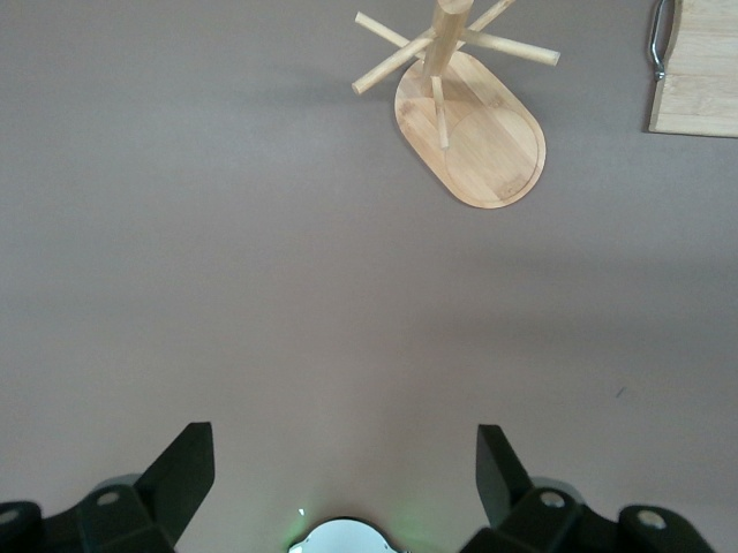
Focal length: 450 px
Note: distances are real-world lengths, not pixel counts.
Prompt: Can you measure the spot at pixel (479, 135) to the spot at pixel (678, 408)? Answer in a sentence.
Response: The straight-line distance between the spot at pixel (479, 135) and the spot at pixel (678, 408) is 488 millimeters.

Prompt: distance the spot at pixel (17, 476) and the spot at pixel (531, 422)
Answer in a sentence.
Response: The 3D distance between the spot at pixel (17, 476) and the spot at pixel (531, 422) comes to 824 millimeters.

Prompt: Does the spot at pixel (640, 364) lie beyond 1000 millimeters of the camera?
Response: no

Prompt: What's the 3D distance the spot at pixel (659, 451) to the spot at pixel (59, 107)? Answer in a sentence.
Response: The segment joining the spot at pixel (659, 451) and the spot at pixel (59, 107) has a length of 984 millimeters.

Prompt: Is the spot at pixel (479, 135) farther from the camera than the spot at pixel (659, 451)?
Response: no

Prompt: I want to know how far the spot at pixel (678, 408) is from the camera. Answer in a sentence.
Response: Measured from the camera, the spot at pixel (678, 408) is 643 millimeters away.

